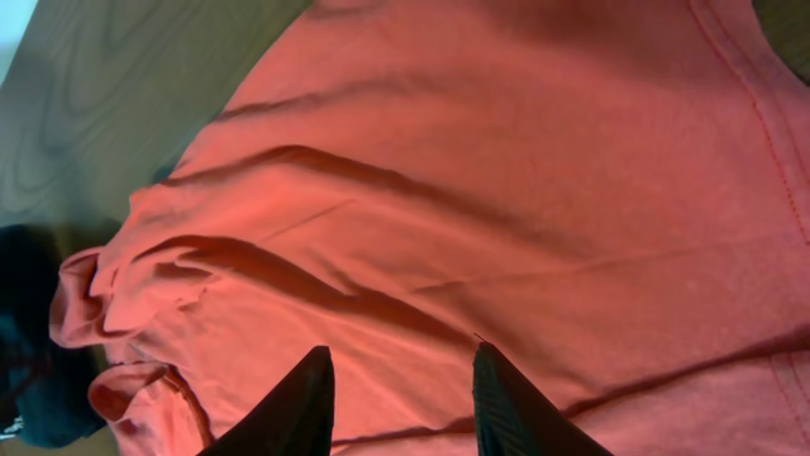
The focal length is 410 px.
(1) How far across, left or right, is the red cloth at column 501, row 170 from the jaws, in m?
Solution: 0.051 m right to line up with the red cloth at column 501, row 170.
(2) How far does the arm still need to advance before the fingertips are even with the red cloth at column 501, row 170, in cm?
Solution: The red cloth at column 501, row 170 is 13.4 cm ahead.
